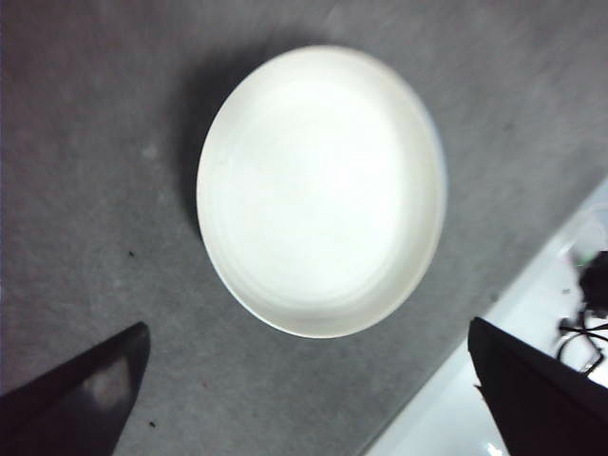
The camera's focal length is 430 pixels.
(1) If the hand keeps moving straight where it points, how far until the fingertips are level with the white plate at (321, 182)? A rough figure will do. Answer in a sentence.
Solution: For the fingertips to be even with the white plate at (321, 182), the arm must advance 22 centimetres.
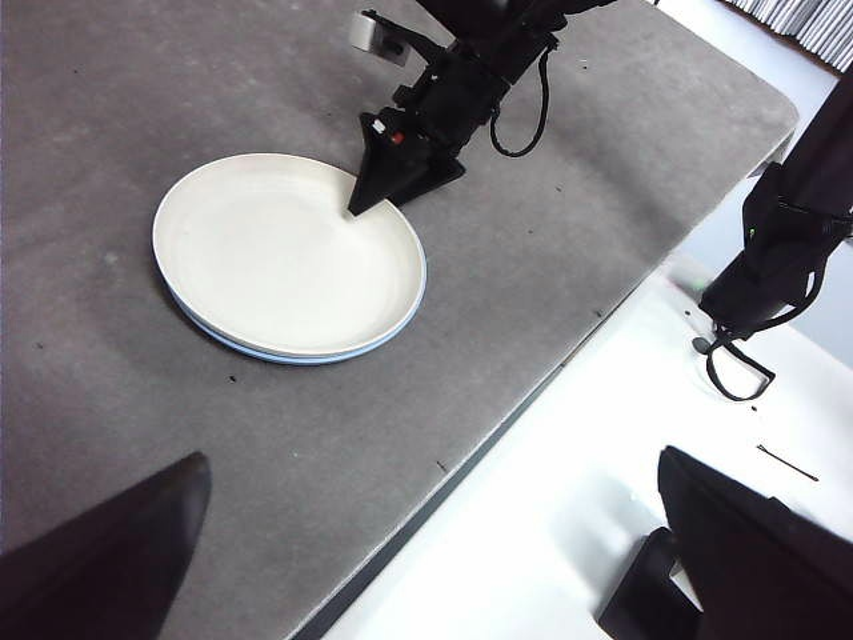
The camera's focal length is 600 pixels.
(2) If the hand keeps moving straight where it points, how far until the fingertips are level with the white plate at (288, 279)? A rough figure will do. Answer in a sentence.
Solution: For the fingertips to be even with the white plate at (288, 279), the arm must advance 35 centimetres.
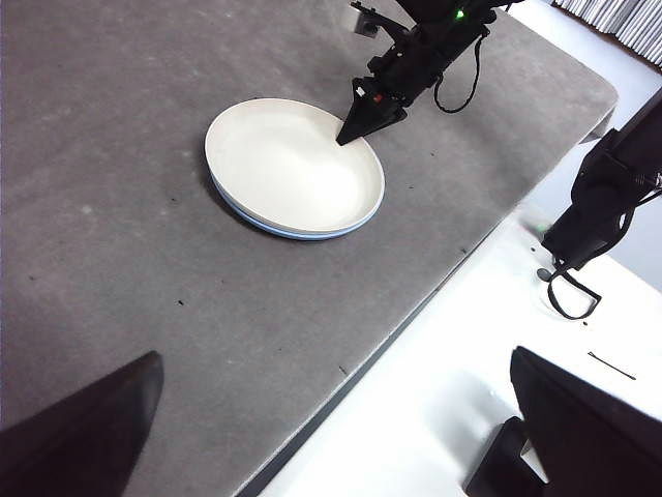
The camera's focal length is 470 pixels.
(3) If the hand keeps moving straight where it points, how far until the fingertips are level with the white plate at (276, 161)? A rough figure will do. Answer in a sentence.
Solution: For the fingertips to be even with the white plate at (276, 161), the arm must advance 44 centimetres.
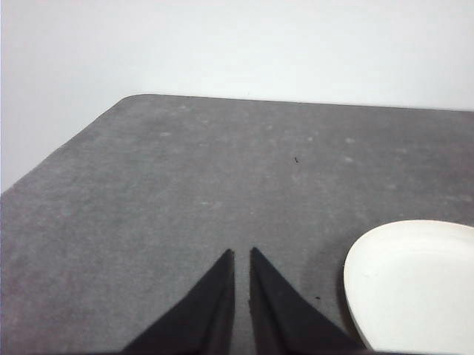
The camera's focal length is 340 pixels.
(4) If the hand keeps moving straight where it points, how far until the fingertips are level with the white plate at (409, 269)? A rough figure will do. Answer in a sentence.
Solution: For the fingertips to be even with the white plate at (409, 269), the arm must advance 15 centimetres.
